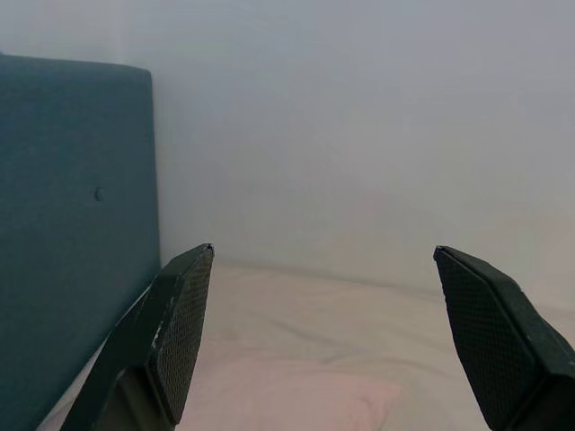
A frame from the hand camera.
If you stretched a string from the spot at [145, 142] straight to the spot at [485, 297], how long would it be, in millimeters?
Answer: About 811 mm apart.
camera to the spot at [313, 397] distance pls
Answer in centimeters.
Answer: Somewhere near 44.3 cm.
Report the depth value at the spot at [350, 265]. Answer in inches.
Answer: That's 35.4 in.
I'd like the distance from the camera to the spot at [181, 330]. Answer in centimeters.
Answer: Somewhere near 7.8 cm.
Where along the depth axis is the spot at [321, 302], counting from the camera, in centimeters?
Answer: Roughly 82.6 cm from the viewpoint.
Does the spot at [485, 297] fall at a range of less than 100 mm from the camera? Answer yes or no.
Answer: yes
